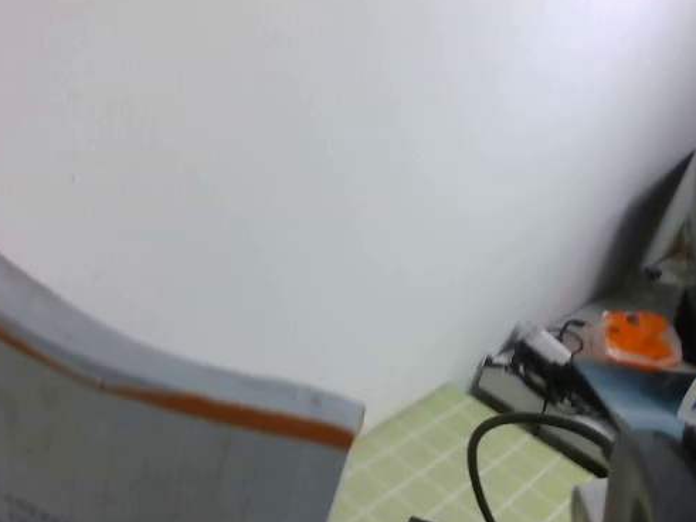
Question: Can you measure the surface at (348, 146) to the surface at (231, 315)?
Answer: approx. 15.1cm

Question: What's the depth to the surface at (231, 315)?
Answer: approx. 62.8cm

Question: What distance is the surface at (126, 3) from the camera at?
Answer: approx. 42.0cm

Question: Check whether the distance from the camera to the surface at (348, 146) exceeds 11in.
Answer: yes

